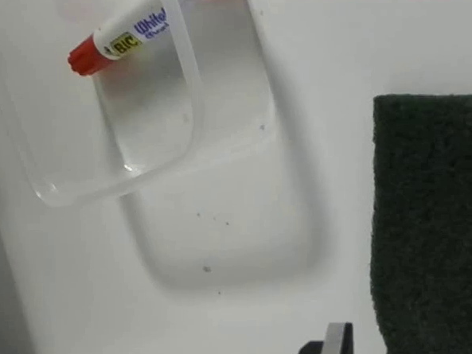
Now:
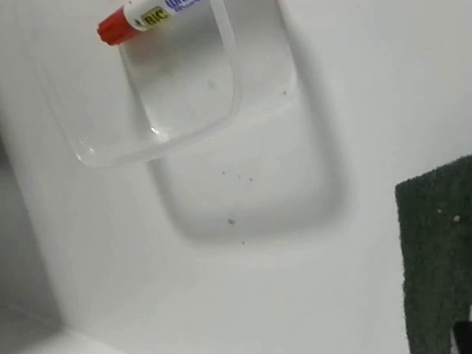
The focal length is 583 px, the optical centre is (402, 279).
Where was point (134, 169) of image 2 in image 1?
[108, 209]
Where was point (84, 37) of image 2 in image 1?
[60, 68]
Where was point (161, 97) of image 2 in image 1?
[136, 130]
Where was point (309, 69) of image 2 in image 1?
[288, 100]
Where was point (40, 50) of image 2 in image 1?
[17, 82]
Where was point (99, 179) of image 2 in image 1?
[73, 219]
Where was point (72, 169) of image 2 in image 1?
[48, 208]
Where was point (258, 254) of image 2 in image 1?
[234, 305]
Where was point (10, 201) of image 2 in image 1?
out of view
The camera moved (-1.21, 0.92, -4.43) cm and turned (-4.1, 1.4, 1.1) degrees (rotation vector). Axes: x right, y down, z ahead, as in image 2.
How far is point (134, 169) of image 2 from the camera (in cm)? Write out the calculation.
Match in image 1: (108, 209)
Lens distortion: small
Corrected for the turn = (108, 209) rotated by (4.1, -1.4, -1.1) degrees = (85, 171)
Parallax in x = 85 - 134 = -49 px
Pixels from centre = 85 - 402 = -317 px
Depth = (focal length * move right - pixels from centre * move ahead) / parallax = (583 * (-1.21) - (-317) * (-4.43)) / (-49) = (-705.43 - 1404.31) / (-49) = -2109.74 / (-49) = 43.1 cm
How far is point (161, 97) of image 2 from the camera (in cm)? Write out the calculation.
Match in image 1: (136, 130)
Lens distortion: small
Corrected for the turn = (136, 130) rotated by (4.1, -1.4, -1.1) degrees = (109, 88)
Parallax in x = 109 - 161 = -52 px
Pixels from centre = 109 - 402 = -293 px
Depth = (focal length * move right - pixels from centre * move ahead) / parallax = (583 * (-1.21) - (-293) * (-4.43)) / (-52) = (-705.43 - 1297.99) / (-52) = -2003.42 / (-52) = 38.5 cm
